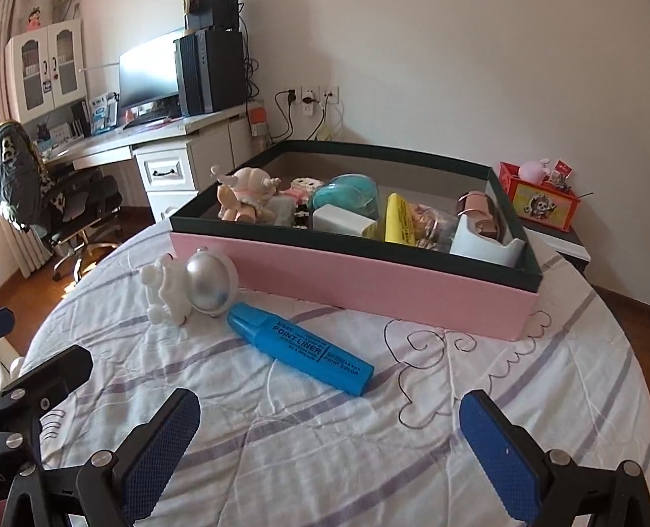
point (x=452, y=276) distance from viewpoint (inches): 7
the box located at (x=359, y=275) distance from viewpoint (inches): 8
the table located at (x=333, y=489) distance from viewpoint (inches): 5
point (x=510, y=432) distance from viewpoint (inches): 3
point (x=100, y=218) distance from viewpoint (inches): 56
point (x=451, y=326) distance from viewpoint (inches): 8
